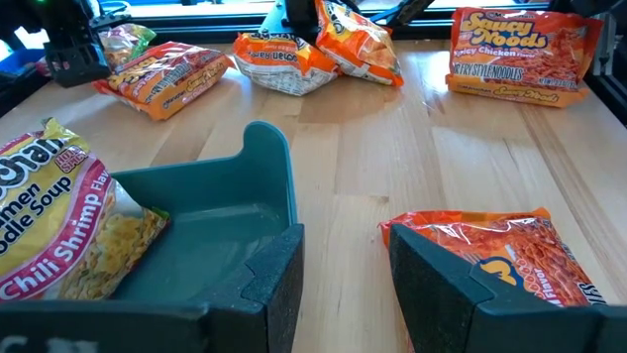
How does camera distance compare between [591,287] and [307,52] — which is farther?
[307,52]

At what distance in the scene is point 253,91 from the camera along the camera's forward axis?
1.361 ft

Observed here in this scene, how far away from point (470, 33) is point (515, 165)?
174mm

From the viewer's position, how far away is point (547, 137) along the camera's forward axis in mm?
316

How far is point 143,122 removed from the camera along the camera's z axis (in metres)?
0.384

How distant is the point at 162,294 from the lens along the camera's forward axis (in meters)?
0.231

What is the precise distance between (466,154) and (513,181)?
4.9cm

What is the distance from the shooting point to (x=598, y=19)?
1.155 ft

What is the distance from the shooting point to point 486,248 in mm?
199

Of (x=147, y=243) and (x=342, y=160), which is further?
(x=342, y=160)

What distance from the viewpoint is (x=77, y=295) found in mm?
189

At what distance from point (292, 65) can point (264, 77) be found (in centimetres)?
4.0

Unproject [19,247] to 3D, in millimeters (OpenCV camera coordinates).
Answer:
(-154, 37, 166)

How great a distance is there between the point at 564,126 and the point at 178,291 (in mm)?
392

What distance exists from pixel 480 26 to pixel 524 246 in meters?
0.287

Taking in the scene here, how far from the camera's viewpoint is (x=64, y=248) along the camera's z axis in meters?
0.181

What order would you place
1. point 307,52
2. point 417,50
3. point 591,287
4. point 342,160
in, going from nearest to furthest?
1. point 591,287
2. point 342,160
3. point 307,52
4. point 417,50

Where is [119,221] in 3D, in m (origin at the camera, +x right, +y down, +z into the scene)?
(-0.130, 0.030, 0.213)

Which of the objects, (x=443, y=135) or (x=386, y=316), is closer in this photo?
(x=386, y=316)

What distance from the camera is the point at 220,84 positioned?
17.06 inches

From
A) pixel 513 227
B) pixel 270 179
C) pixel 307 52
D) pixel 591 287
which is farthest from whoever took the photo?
pixel 307 52

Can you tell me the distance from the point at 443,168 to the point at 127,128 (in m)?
0.353

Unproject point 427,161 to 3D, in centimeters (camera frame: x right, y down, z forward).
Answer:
(10.9, -1.5, 30.6)
